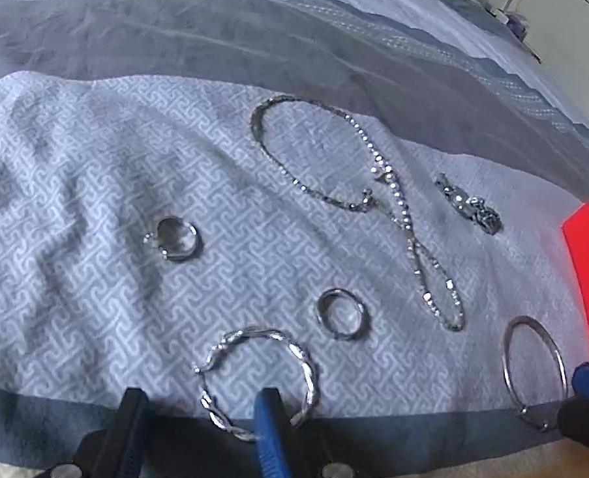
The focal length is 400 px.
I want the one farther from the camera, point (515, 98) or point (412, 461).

point (515, 98)

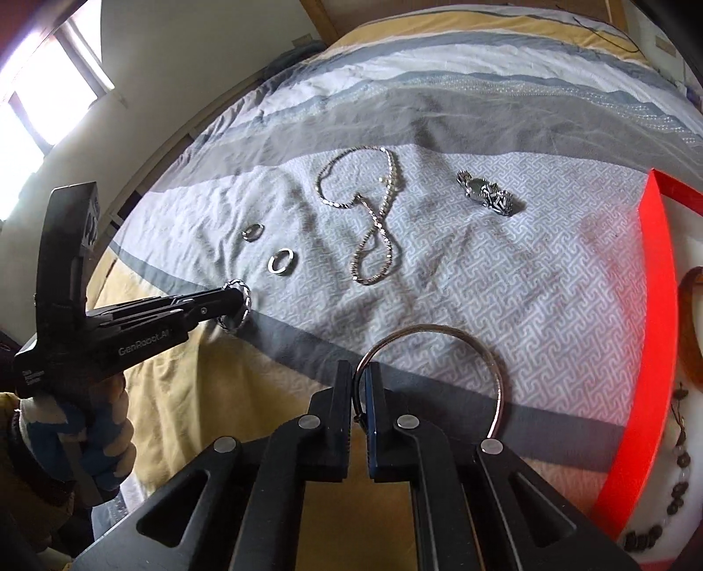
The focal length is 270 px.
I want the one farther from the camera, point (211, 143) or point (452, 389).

point (211, 143)

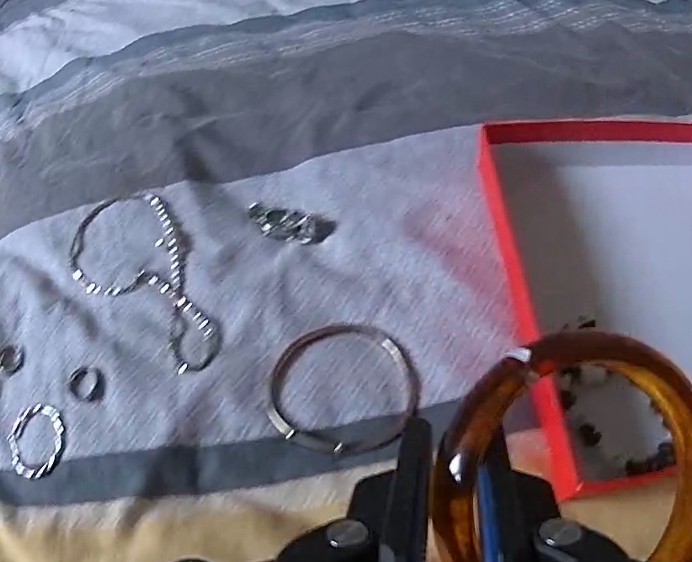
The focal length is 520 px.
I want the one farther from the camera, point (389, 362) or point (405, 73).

point (405, 73)

